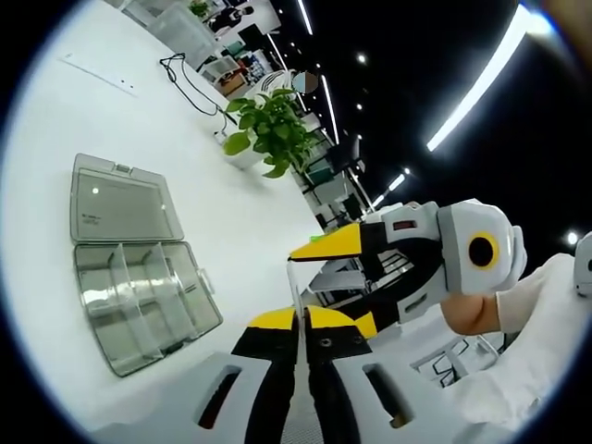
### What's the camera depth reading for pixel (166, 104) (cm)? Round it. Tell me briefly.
Relative to the camera, pixel (166, 104) sits at a depth of 36 cm.

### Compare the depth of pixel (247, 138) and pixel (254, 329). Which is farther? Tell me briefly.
Comparing how far pixel (247, 138) and pixel (254, 329) are from the camera, the farther is pixel (247, 138).

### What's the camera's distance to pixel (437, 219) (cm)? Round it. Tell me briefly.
The distance between the lens and pixel (437, 219) is 14 cm.

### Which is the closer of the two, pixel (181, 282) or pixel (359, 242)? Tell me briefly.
Measured from the camera, the closer of pixel (181, 282) and pixel (359, 242) is pixel (359, 242).

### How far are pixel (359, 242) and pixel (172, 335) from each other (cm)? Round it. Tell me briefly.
The segment joining pixel (359, 242) and pixel (172, 335) has a length of 23 cm.

